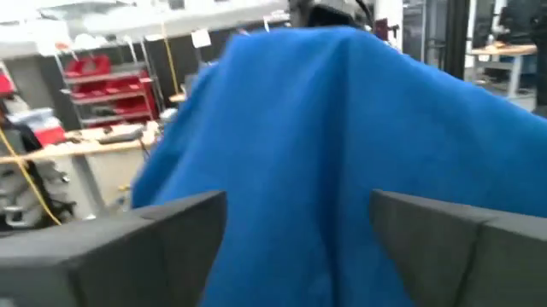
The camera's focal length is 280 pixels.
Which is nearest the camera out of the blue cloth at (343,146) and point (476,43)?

The blue cloth at (343,146).

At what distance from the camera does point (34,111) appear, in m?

Around 2.166 metres.

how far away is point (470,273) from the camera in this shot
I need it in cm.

Around 5.7 centimetres.

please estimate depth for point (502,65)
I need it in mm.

Around 4257 millimetres.

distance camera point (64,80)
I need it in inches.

Around 160.5 inches.

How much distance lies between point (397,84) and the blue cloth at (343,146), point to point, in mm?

Around 37 millimetres.

